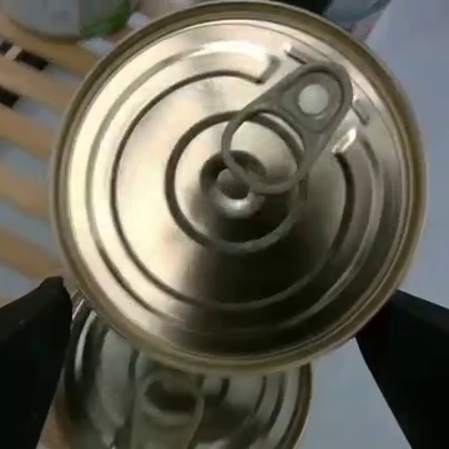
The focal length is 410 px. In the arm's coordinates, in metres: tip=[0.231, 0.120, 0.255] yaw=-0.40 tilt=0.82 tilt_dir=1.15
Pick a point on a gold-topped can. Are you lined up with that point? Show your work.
Gold-topped can: pixel (238, 187)
Spot straight below the gripper: (210, 298)
Gap right in the picture ≈ 0.005 m
Gap up in the picture ≈ 0.021 m
Picture right, in the arm's axes = (cos(yaw), sin(yaw)) = (cos(-0.40), sin(-0.40)) = (0.921, -0.389)
Picture up, in the arm's axes = (-sin(yaw), cos(yaw)) = (0.389, 0.921)
Move = gap right × picture right + gap up × picture up = 0.005 × (0.921, -0.389) + 0.021 × (0.389, 0.921) = (0.013, 0.017) m
Goal = tip + move = (0.231, 0.120) + (0.013, 0.017) = (0.244, 0.137) m
Length of the move = √(0.013² + 0.017²) = 0.021 m
Lined up (within 0.02 m)? 0.021 ≥ 0.02, so no
